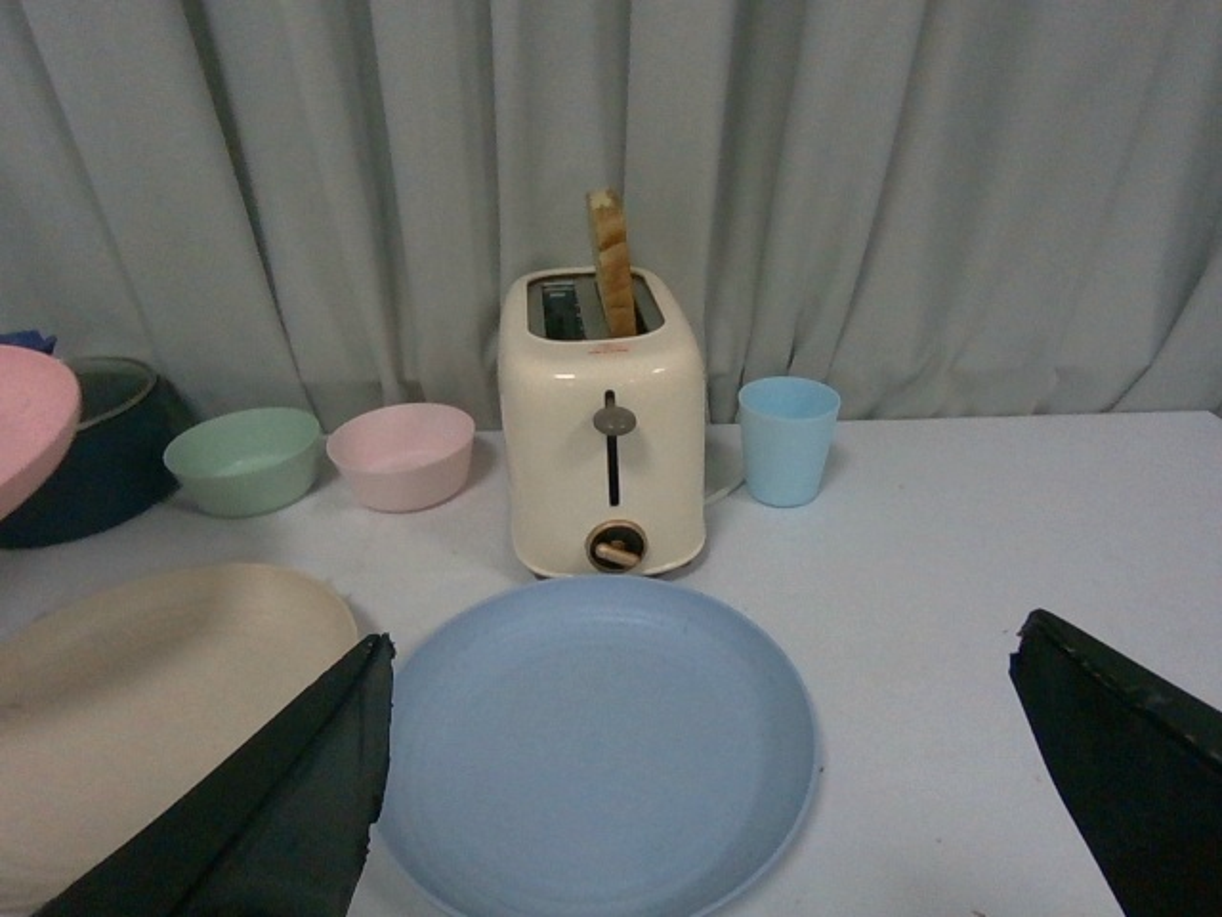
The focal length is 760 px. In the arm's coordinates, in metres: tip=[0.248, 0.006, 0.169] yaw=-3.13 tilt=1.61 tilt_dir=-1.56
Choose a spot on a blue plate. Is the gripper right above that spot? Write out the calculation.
Blue plate: at (594, 747)
Where the gripper would land: below the image
Gap right in the image ≈ -0.026 m
Gap up in the image ≈ 0.207 m
Image right, in the arm's axes = (cos(yaw), sin(yaw)) = (cos(-3.13), sin(-3.13)) = (-1.000, -0.012)
Image up, in the arm's axes = (-sin(yaw), cos(yaw)) = (0.012, -1.000)
Move = gap right · image right + gap up · image up = -0.026 · (-1.000, -0.012) + 0.207 · (0.012, -1.000) = (0.028, -0.207) m
Goal = tip + move = (0.248, 0.006) + (0.028, -0.207) = (0.276, -0.201) m
Length of the move = √(0.028² + (-0.207)²) = 0.209 m
Lined up (within 0.02 m)? 0.209 ≥ 0.02, so no
